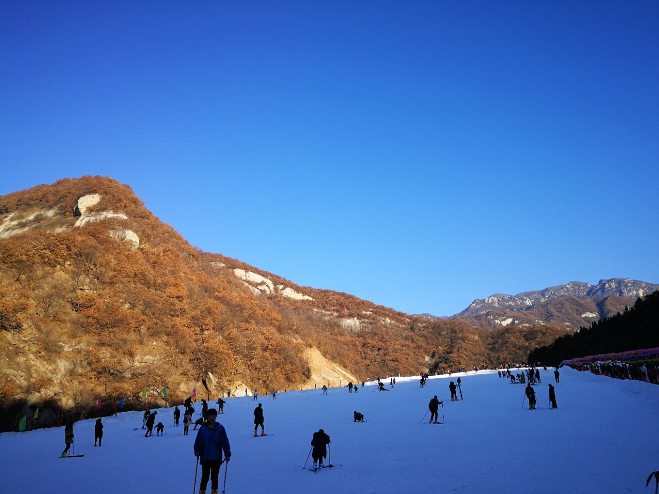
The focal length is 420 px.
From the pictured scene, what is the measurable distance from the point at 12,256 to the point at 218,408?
25481 millimetres

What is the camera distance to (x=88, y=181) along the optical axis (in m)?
68.4

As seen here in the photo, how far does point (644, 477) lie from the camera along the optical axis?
811 cm

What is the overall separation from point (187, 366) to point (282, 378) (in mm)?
16954

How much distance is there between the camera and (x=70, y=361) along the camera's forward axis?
113ft

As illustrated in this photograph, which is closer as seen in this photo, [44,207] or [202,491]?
[202,491]

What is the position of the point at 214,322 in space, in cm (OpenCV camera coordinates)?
(-1470, 970, 5341)

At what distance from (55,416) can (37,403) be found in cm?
154

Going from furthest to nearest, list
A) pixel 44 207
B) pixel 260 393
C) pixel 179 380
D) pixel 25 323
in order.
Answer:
pixel 44 207
pixel 260 393
pixel 179 380
pixel 25 323

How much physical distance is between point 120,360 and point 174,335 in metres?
8.58

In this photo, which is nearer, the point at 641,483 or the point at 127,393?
the point at 641,483

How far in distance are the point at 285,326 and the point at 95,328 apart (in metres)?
37.7

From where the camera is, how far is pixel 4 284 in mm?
36062

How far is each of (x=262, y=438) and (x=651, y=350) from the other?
2688cm

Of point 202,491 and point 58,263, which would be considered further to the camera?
point 58,263

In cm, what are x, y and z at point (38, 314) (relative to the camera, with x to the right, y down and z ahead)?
(-2519, 587, 3622)

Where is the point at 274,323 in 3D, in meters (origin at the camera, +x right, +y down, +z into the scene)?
(-9.12, 12.71, 69.50)

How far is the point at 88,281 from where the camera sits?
43.1 meters

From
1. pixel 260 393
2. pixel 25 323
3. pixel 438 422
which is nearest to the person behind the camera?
pixel 438 422

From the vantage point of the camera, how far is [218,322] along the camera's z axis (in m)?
54.2

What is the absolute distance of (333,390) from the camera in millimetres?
50469

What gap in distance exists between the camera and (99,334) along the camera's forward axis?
3844 centimetres

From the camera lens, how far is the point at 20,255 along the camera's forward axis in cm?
3981
